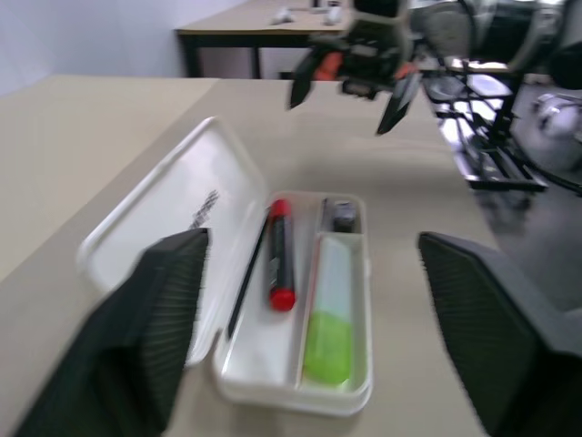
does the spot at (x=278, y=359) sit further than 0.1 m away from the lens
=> yes
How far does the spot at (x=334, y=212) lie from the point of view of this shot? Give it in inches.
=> approximately 12 in
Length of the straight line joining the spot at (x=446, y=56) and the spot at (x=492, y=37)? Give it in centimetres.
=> approximately 4 cm
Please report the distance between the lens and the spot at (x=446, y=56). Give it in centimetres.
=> approximately 35 cm
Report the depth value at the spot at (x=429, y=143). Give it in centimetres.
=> approximately 45 cm
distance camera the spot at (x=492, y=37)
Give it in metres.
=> approximately 0.33 m
